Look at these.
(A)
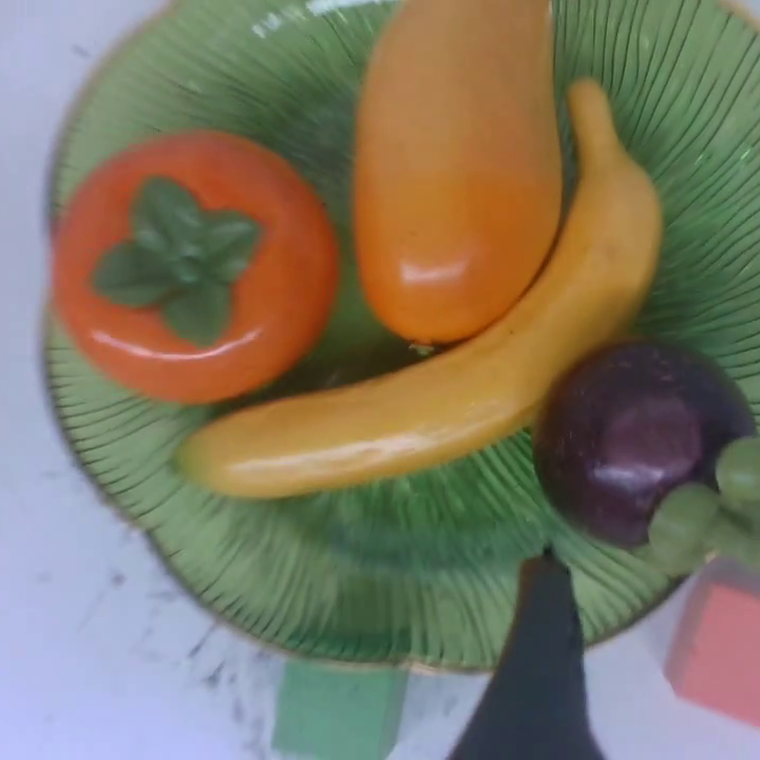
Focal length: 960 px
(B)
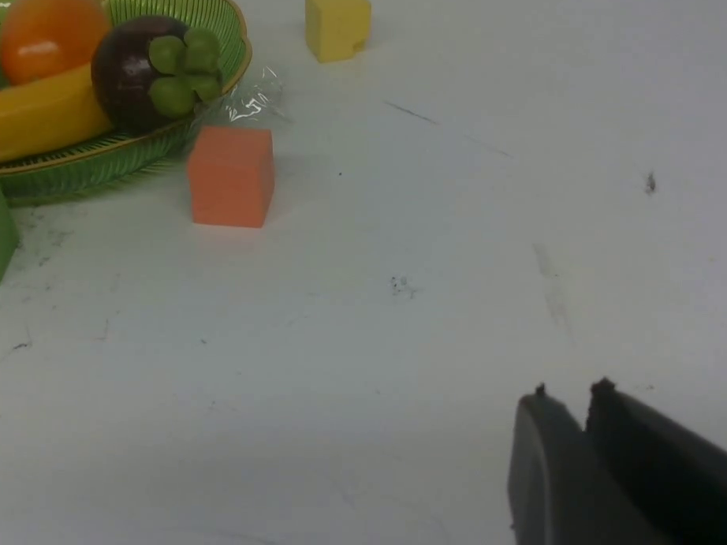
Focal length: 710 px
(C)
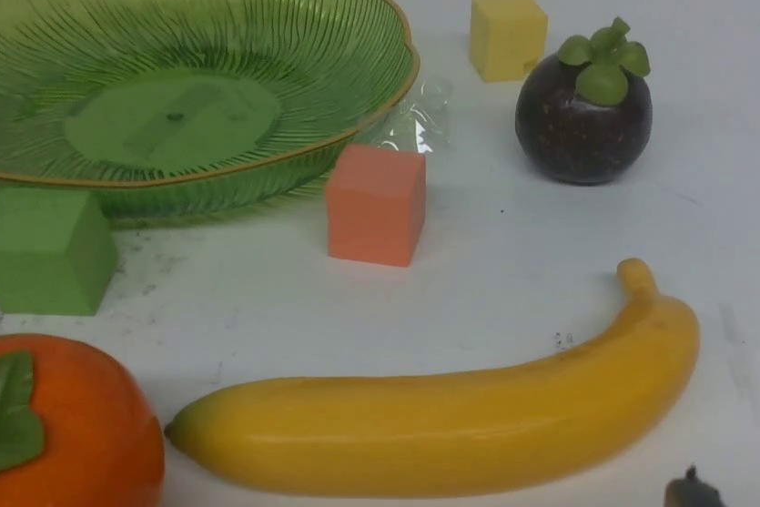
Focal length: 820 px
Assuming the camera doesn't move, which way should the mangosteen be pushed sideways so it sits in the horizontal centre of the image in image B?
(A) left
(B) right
(B) right

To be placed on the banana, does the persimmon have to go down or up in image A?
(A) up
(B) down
(B) down

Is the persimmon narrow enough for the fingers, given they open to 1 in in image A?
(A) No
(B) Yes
(A) No

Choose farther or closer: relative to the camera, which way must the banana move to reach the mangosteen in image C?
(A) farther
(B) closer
(A) farther

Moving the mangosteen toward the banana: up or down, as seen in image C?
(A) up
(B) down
(B) down

